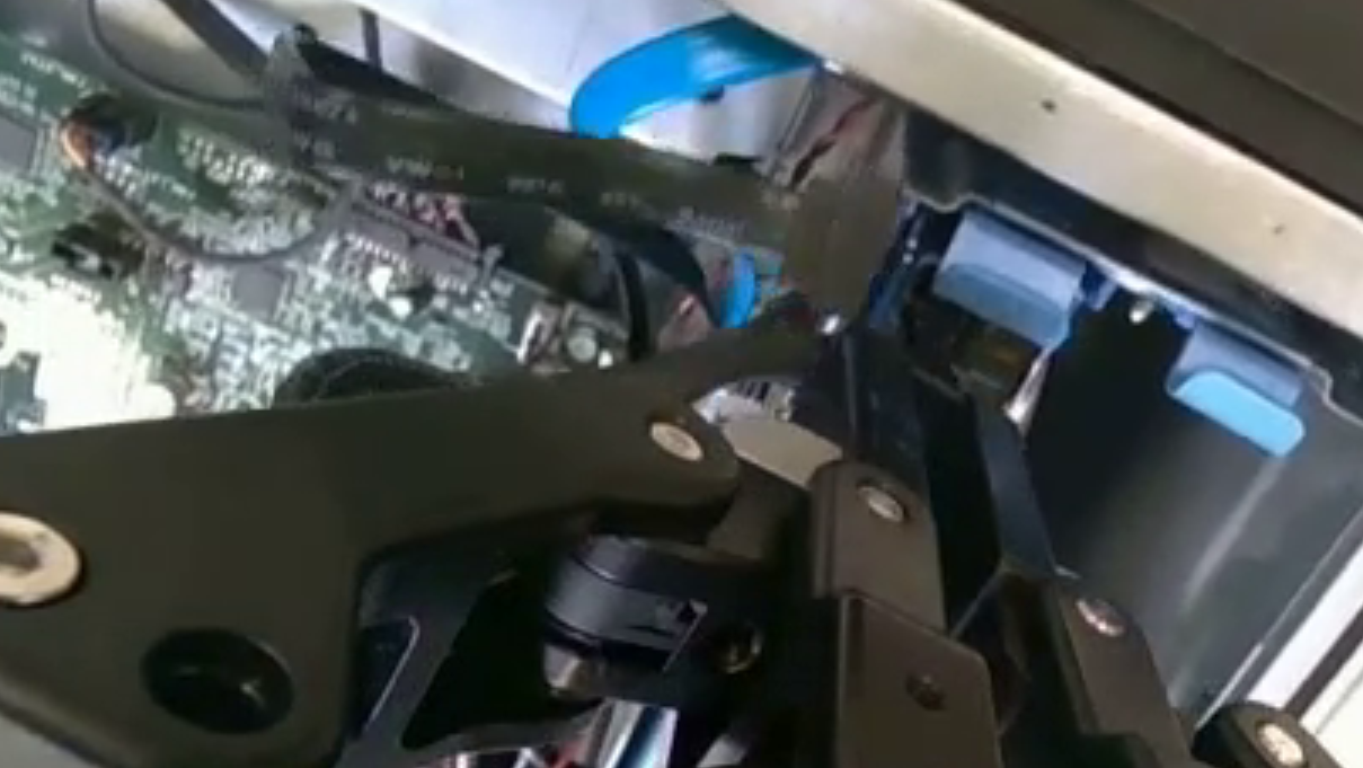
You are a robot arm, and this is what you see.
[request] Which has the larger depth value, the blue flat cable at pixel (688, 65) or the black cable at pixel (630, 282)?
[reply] the black cable
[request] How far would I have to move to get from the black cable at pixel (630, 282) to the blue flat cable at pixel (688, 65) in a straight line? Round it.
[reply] 15 cm
